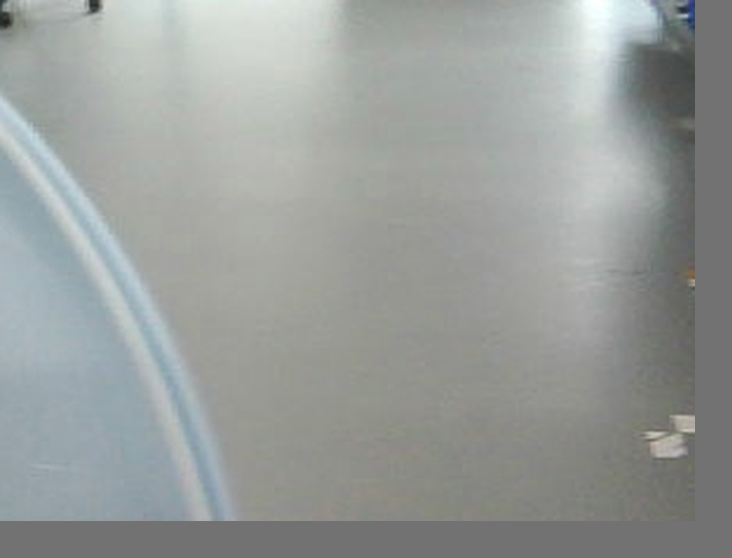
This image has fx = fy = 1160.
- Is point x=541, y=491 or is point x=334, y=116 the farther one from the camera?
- Point x=334, y=116
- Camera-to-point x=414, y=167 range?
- Approximately 284 cm
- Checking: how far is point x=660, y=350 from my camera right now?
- Approximately 206 cm
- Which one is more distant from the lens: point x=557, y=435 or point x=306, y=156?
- Point x=306, y=156
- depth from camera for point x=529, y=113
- Approximately 314 cm
